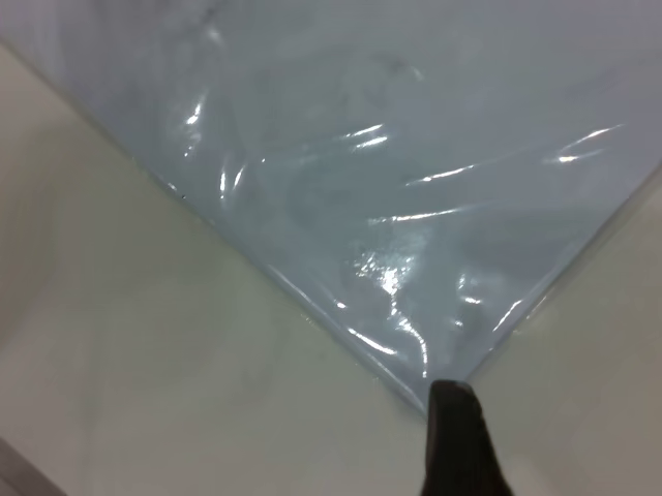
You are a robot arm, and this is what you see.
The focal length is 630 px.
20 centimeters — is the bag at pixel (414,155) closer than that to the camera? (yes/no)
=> No
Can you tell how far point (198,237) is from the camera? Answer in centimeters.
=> Roughly 32.0 centimeters
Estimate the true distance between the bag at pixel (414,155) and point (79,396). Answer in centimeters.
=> Roughly 21.3 centimeters
